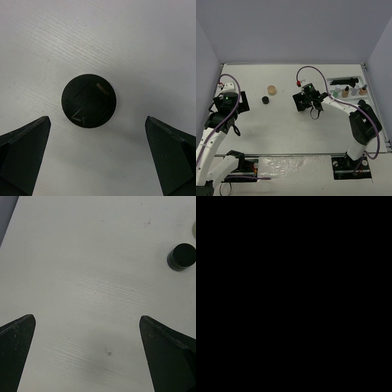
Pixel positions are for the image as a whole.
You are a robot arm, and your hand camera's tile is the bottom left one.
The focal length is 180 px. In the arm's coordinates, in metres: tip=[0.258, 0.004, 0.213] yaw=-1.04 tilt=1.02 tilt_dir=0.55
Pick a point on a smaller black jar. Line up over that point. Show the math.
Smaller black jar: at (182, 257)
Going straight down, the gripper lands at: (94, 321)
Error right in the picture ~ 0.159 m
Error up in the picture ~ 0.114 m
Picture right, in the arm's axes = (cos(yaw), sin(yaw)) = (cos(-1.04), sin(-1.04)) = (0.506, -0.862)
Picture up, in the arm's axes = (-sin(yaw), cos(yaw)) = (0.862, 0.506)
Move = error right * picture right + error up * picture up = 0.159 * (0.506, -0.862) + 0.114 * (0.862, 0.506) = (0.179, -0.079) m
Target = tip + move = (0.258, 0.004) + (0.179, -0.079) = (0.437, -0.075) m
Distance to move = sqrt(0.179**2 + (-0.079)**2) = 0.196 m
Lined up before the move (within 0.02 m)? 0.196 >= 0.02, so no
